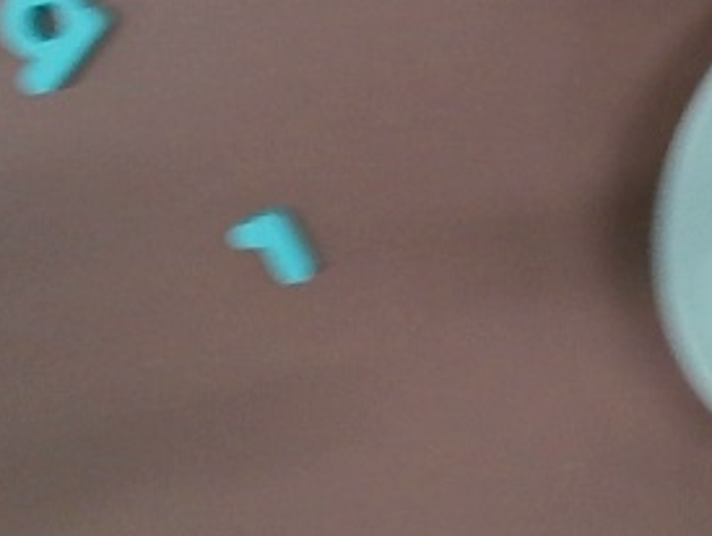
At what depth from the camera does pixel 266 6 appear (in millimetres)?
309

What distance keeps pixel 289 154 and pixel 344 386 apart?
8.5 centimetres

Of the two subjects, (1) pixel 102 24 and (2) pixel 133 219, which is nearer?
(1) pixel 102 24

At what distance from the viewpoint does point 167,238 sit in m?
0.344

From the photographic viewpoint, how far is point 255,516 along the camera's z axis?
1.268 feet

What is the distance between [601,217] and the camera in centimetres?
32.3

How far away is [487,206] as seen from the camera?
326 mm

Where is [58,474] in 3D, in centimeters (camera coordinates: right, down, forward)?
(-10.4, 7.4, 38.7)

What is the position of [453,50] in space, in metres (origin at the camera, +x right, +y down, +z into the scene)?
(0.030, -0.067, 0.307)

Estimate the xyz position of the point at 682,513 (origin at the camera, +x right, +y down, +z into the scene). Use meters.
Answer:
(0.122, 0.093, 0.367)

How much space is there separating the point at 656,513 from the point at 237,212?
0.618ft

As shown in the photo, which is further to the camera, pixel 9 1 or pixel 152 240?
pixel 152 240

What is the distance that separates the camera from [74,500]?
0.392 m

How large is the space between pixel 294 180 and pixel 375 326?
5.8cm

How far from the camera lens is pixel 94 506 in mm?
392

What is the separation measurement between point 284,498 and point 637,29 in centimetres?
21.0

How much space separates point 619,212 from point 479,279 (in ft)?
0.171

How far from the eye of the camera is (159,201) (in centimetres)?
33.9

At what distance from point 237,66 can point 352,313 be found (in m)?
0.090

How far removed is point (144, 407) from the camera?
37.2 cm

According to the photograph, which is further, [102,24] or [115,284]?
[115,284]
